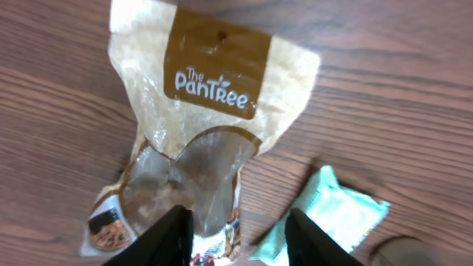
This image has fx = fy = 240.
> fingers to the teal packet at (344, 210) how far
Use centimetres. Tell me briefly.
15.3 cm from the fingertips.
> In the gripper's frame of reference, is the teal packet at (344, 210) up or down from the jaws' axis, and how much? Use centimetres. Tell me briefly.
Move the gripper 8.2 cm down.
